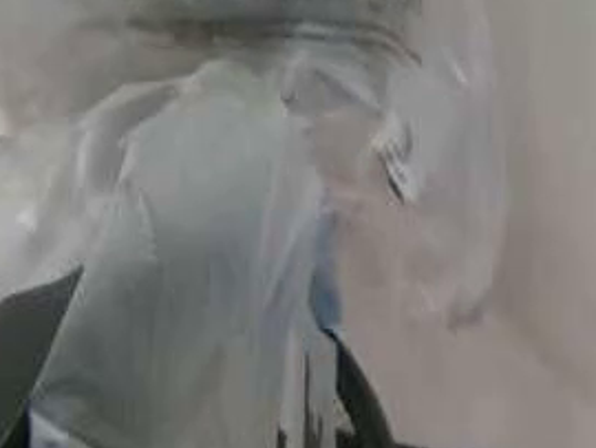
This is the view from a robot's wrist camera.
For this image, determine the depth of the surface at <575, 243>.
15.9 in
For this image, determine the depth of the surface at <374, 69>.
15.3 in
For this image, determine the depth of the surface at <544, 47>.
14.7 in
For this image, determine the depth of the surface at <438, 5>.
11.5 in
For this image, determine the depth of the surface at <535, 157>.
15.6 in
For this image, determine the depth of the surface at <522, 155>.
15.7 in
